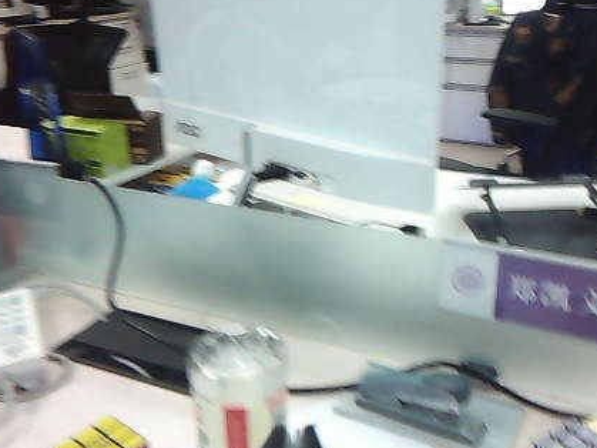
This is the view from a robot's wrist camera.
How long would a straight line from the spot at x=165, y=413 to the spot at x=539, y=17 be (cm)? -> 271.2 cm
Give me the depth of the spot at x=235, y=80. In cm, please. -> 96.3 cm
Estimate the camera's range to the spot at x=525, y=49. In cm, please. -> 291.9 cm
Estimate the camera's range to the spot at x=423, y=288. In cm, please. -> 71.5 cm
